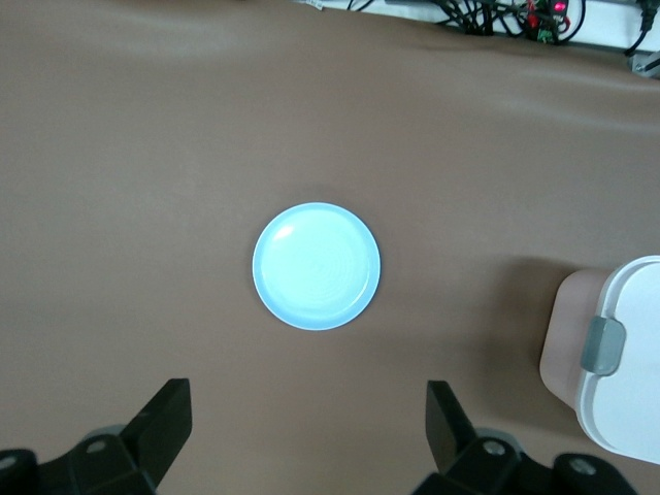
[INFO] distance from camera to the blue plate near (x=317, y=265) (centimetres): 59.6
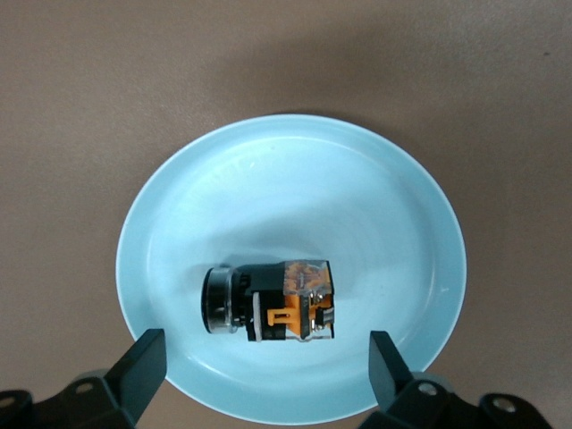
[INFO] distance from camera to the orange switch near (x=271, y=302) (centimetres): 16.8
